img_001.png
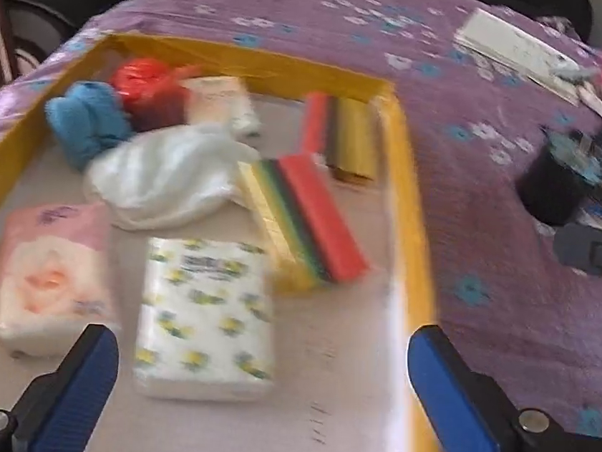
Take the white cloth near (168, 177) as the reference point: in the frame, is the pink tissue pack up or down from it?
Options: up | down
down
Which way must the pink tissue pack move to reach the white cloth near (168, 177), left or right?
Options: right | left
right
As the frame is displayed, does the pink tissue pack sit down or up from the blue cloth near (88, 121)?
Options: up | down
down
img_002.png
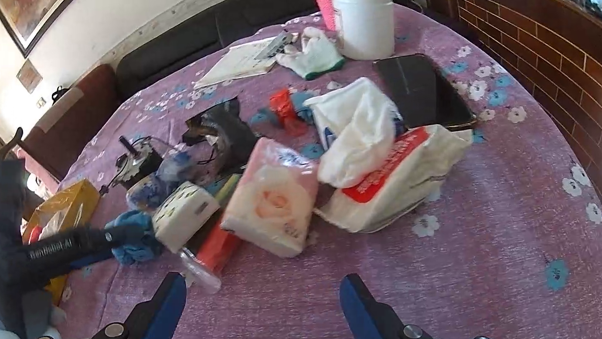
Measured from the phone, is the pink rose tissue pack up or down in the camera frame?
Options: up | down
down
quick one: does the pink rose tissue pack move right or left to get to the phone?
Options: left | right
right
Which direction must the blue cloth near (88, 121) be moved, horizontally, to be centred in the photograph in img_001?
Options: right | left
right
